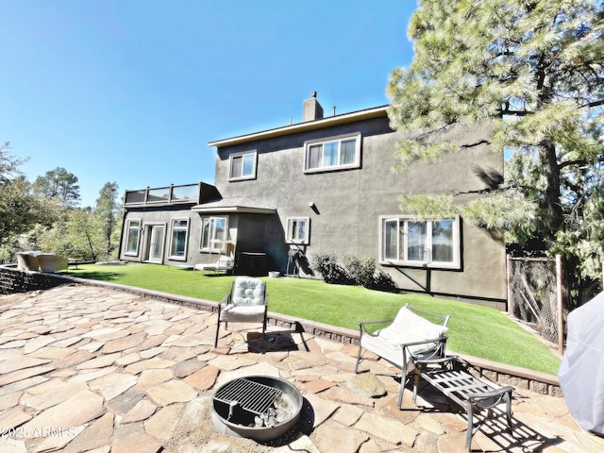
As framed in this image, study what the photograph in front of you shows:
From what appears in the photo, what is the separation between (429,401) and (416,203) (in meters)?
5.37

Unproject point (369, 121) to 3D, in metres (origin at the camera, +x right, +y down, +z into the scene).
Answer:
(2.98, -4.65, 10.88)

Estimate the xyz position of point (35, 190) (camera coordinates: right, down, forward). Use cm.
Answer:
(-2028, -276, 1873)

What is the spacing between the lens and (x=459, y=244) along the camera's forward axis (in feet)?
28.0

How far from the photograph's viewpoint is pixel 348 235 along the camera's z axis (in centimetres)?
1070

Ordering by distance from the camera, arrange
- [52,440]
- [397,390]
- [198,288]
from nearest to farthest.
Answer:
1. [52,440]
2. [397,390]
3. [198,288]

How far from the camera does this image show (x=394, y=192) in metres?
9.97

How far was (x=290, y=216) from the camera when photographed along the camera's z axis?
1220 centimetres

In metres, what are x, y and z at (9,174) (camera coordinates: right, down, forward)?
(-19.18, -3.44, 16.17)

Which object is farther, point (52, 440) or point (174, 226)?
point (174, 226)

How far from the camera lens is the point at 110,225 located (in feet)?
121

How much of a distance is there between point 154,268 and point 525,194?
629 inches

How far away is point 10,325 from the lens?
5.17 metres

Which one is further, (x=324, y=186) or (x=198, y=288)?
(x=324, y=186)

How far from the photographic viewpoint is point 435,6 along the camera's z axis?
6590 mm

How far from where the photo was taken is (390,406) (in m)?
2.99

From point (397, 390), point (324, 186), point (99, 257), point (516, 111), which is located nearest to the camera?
point (397, 390)

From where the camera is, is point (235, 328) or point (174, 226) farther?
point (174, 226)

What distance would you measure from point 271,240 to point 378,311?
7509 millimetres

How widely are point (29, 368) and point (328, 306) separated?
5403mm

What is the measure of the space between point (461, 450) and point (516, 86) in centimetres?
645

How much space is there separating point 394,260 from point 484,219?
386cm

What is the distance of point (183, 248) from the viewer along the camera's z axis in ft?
48.5
